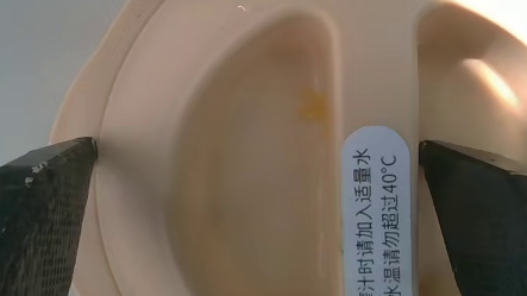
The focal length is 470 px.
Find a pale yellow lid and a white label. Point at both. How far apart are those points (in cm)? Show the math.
Pale yellow lid: at (413, 0), depth ≈ 9.1 cm
White label: at (376, 155), depth ≈ 8.8 cm
Gap across the image ≈ 3.1 cm
Depth gap = 9.1 - 8.8 = 0.3 cm
Straight-line distance = √(gap across the image² + depth gap²) = √(3.1² + 0.3²) = 3.1 cm
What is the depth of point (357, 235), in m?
0.09
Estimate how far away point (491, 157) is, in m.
0.09
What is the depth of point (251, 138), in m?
0.10
